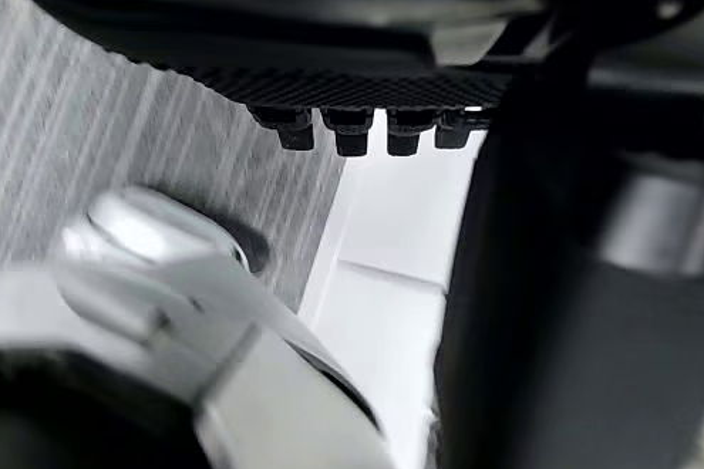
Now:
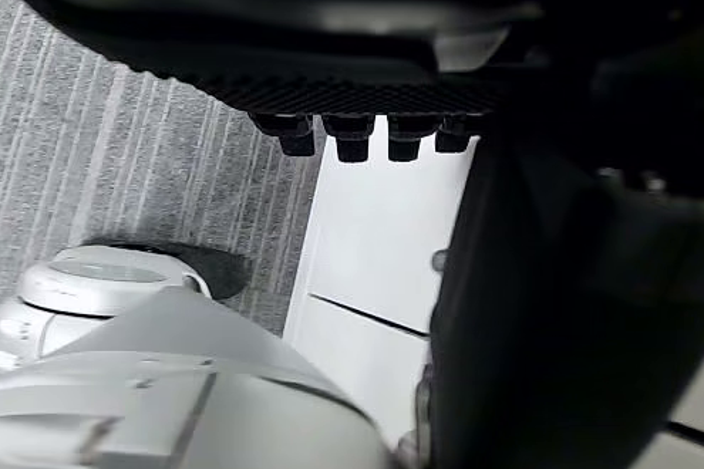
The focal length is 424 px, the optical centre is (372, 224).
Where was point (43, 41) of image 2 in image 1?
out of view
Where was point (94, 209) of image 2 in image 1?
[136, 160]
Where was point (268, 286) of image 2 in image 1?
[292, 252]
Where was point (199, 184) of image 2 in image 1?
[237, 147]
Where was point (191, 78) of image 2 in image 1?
on the gripper
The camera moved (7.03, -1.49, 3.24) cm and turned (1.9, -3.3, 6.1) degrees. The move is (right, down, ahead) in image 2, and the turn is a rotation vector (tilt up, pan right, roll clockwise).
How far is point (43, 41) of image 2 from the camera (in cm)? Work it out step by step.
Same point in image 1: out of view, so can't triangulate
Depth by eye ≈ 51.0 cm
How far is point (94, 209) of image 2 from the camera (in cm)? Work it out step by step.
Same point in image 1: (136, 160)
Lens distortion: small
Without the rotation = (136, 160) rotated by (-1.9, 3.3, -6.1) degrees = (163, 199)
Disparity in x = 163 - 94 = 69 px
Pixels from centre = 163 - 372 = -209 px
Depth = (focal length · move right - pixels from centre · move ahead) / disparity = (424 · 7.03 - (-209) · 3.24) / 69 = (2980.72 - (-677.16)) / 69 = 3657.88 / 69 = 53.0 cm
